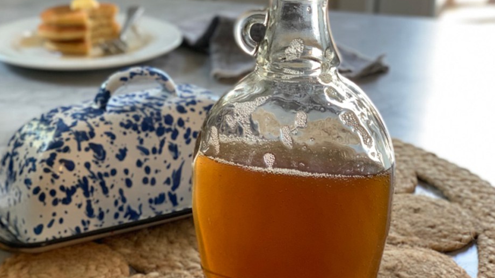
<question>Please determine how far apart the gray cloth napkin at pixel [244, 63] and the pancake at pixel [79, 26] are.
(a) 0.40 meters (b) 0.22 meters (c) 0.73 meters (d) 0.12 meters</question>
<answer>b</answer>
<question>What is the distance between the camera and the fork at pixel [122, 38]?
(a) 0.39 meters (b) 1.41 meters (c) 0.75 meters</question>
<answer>b</answer>
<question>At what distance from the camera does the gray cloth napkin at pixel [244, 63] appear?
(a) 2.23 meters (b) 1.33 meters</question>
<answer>b</answer>
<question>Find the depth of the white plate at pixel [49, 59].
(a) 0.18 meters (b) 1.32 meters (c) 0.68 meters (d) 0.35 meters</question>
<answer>b</answer>
